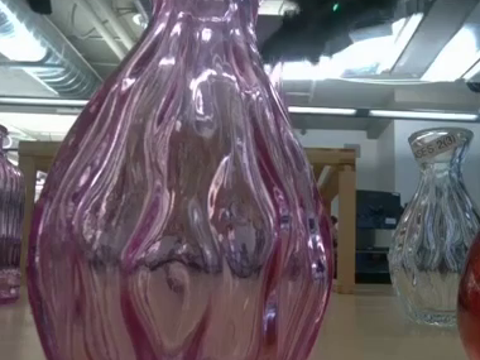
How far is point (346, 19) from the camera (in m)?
0.611
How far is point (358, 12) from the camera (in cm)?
61.6
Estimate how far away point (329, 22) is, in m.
0.615
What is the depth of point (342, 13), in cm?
61.2
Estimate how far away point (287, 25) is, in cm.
61.8
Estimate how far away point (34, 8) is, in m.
0.494
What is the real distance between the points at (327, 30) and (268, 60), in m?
0.102
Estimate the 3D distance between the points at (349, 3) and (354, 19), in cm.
2.6
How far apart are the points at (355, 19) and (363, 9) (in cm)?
1.7
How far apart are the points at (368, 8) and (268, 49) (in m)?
0.161
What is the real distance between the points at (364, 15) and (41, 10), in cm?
43.9
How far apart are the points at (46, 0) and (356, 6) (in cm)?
41.3
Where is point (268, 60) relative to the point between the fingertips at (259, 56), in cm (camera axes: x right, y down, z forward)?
1.4, 0.3, 0.9
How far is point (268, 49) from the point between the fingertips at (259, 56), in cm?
2.5
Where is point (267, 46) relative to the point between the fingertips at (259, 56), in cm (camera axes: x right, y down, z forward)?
1.3, -0.7, -2.1
